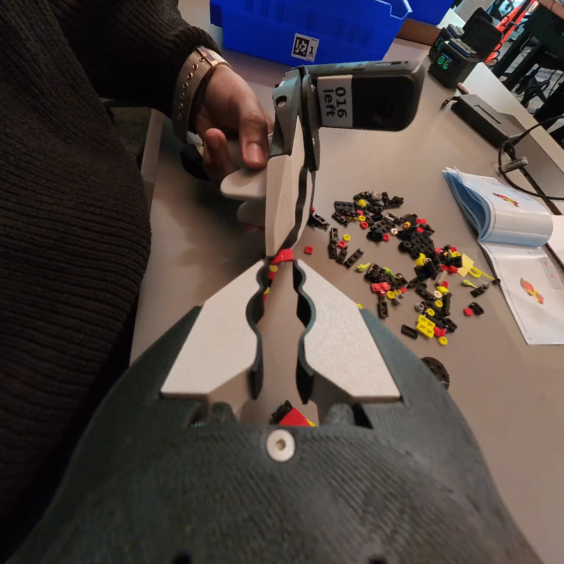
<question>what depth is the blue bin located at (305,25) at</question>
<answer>About 363 mm.</answer>
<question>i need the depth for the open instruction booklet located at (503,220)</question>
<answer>About 298 mm.</answer>
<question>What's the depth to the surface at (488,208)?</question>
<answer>About 298 mm.</answer>
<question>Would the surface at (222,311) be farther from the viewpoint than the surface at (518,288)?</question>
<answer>No.</answer>
